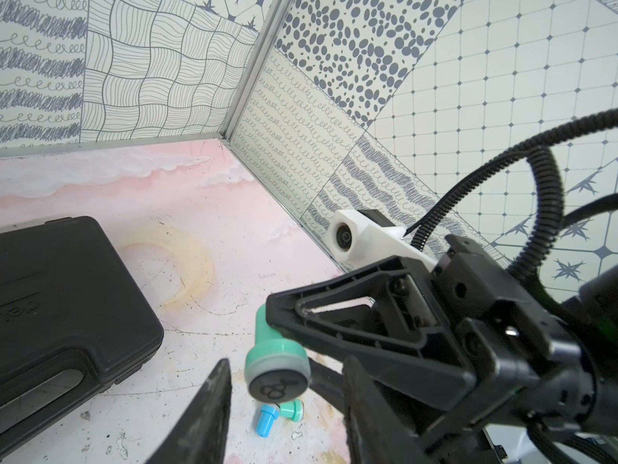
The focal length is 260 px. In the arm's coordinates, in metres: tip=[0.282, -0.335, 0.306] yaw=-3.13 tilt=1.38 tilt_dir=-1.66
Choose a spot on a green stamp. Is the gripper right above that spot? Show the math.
Green stamp: pixel (277, 375)
Where the gripper would land: (281, 378)
Error right in the image ≈ -0.001 m
Error up in the image ≈ 0.001 m
Image right, in the arm's axes = (cos(yaw), sin(yaw)) = (cos(-3.13), sin(-3.13)) = (-1.000, -0.012)
Image up, in the arm's axes = (-sin(yaw), cos(yaw)) = (0.012, -1.000)
Move = error right × image right + error up × image up = -0.001 × (-1.000, -0.012) + 0.001 × (0.012, -1.000) = (0.001, -0.001) m
New position = tip + move = (0.282, -0.335) + (0.001, -0.001) = (0.283, -0.336) m
Length of the move = √(0.001² + (-0.001)²) = 0.001 m
Lined up (within 0.02 m)? 0.001 < 0.02, so yes
